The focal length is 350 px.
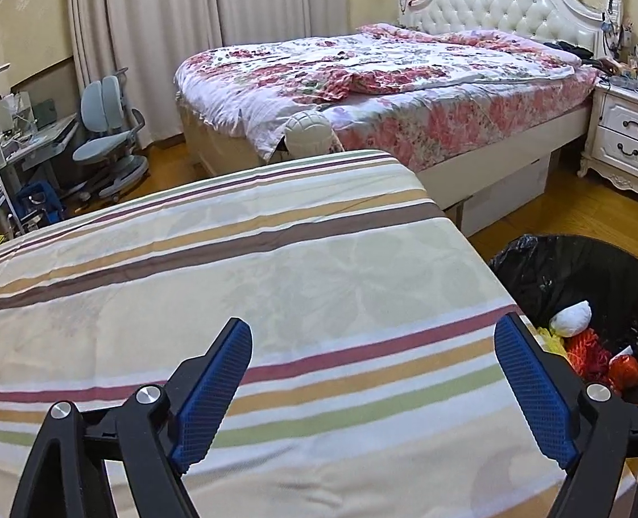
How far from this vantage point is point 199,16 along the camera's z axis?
7.014ft

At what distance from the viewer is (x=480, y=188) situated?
105.8cm

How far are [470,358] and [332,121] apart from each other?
0.594m

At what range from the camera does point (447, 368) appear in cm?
19.5

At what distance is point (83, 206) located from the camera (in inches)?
77.09

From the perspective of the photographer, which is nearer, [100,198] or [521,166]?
[521,166]

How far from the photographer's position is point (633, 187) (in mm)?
1197

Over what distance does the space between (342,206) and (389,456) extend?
0.820ft

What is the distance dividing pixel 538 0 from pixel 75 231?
2.483 m

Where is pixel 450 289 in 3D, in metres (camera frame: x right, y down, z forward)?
(0.097, 0.024, 0.245)

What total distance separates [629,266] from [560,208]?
123.8 centimetres

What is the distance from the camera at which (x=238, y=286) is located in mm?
279

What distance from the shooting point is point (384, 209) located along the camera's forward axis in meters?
0.339

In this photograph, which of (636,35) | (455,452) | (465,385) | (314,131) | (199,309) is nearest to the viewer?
(455,452)

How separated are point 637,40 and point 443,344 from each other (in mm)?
2245

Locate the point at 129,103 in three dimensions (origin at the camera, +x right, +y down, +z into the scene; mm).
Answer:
(-1536, -1157, 2250)

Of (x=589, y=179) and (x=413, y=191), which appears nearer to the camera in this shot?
(x=413, y=191)

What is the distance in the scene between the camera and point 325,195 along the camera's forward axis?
0.376 m

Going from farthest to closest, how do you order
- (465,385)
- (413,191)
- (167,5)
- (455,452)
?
(167,5)
(413,191)
(465,385)
(455,452)

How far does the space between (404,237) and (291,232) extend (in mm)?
105

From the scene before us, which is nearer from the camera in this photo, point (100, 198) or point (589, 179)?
point (589, 179)

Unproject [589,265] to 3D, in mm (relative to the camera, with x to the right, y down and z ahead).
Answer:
(338, 16, 344)

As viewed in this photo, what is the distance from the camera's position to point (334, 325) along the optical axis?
0.235m
